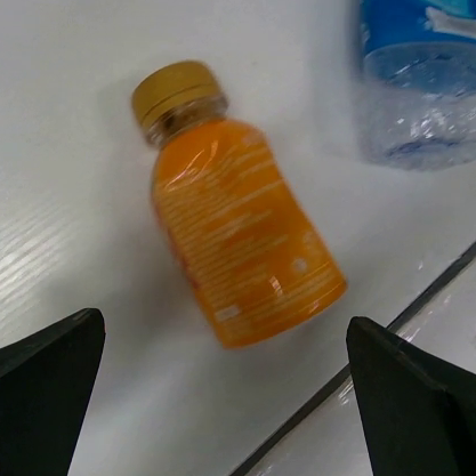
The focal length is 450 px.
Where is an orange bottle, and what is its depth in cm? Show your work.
Pixel: (261, 271)
Edge pixels: (150, 76), (292, 327)
Size in the image = √((292 - 150)² + (327 - 76)²) = 288 px
Actual size ≈ 11.4 cm
Depth = focal length · actual size / size in the image = 450 · 11.4 / 288 = 17.8 cm
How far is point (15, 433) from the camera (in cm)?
9.3
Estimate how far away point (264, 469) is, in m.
0.233
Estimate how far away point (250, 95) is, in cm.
22.6
